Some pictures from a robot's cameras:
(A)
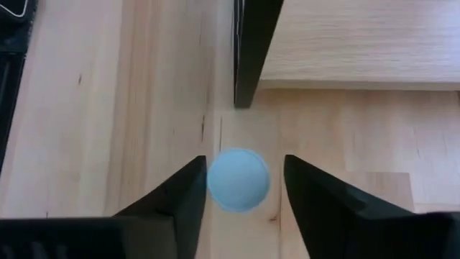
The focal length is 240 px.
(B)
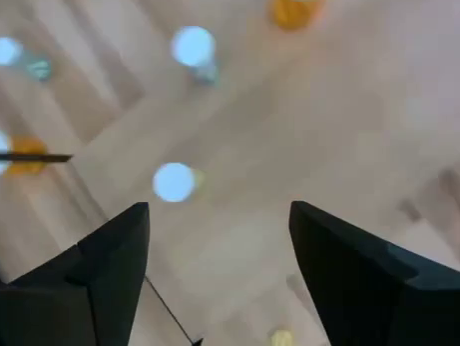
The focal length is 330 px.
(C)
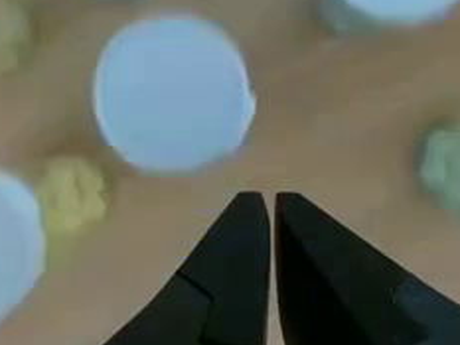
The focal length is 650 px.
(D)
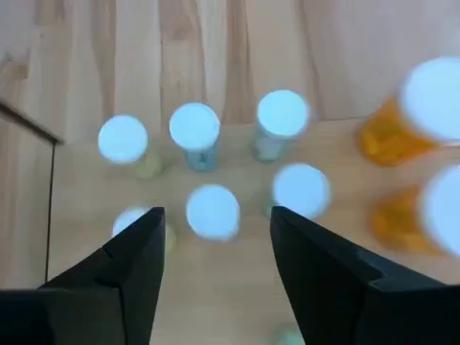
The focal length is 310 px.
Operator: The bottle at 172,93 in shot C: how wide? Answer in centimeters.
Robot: 2.7 cm
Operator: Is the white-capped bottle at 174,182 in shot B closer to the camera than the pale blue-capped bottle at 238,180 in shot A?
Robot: no
